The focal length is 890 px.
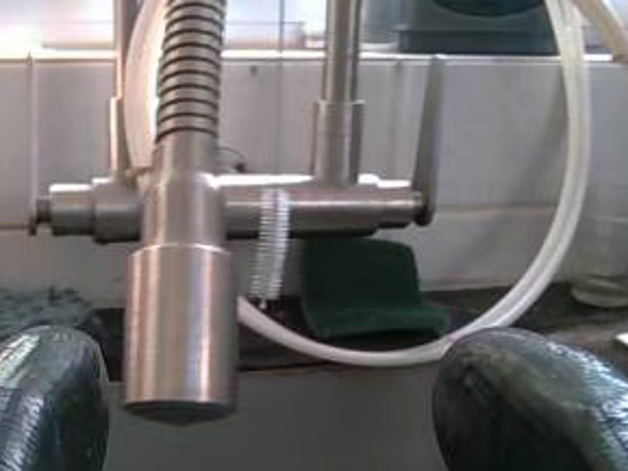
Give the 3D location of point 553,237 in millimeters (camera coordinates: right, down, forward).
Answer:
(123, 2, 467)

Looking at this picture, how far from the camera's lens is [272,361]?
0.405 metres

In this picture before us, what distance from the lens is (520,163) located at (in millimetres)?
487

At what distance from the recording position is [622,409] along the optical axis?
75 mm

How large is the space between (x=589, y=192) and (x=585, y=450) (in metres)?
0.432

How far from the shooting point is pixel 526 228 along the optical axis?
49.8 centimetres

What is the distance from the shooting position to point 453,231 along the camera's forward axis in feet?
1.581

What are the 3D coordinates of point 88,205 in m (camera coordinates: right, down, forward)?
(-0.099, -0.014, 0.374)

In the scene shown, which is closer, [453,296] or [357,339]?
[357,339]

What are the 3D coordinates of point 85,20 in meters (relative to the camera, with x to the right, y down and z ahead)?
(-0.129, -0.121, 0.486)

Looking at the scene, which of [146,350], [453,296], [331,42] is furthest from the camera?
[453,296]

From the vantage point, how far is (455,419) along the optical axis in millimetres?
101

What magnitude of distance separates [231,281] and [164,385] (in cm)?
2.7

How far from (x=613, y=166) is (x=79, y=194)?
29.7cm

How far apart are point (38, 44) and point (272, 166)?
0.157 m

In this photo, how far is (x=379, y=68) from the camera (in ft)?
1.436

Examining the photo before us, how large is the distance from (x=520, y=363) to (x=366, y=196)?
329 mm

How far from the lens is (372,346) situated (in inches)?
16.30

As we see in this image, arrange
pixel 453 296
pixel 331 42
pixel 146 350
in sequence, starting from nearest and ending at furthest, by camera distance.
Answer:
pixel 146 350 → pixel 331 42 → pixel 453 296

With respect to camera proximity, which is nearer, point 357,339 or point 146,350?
point 146,350

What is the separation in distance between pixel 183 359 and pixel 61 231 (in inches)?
8.87

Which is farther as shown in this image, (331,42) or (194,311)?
(331,42)

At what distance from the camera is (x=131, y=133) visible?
37.1 centimetres
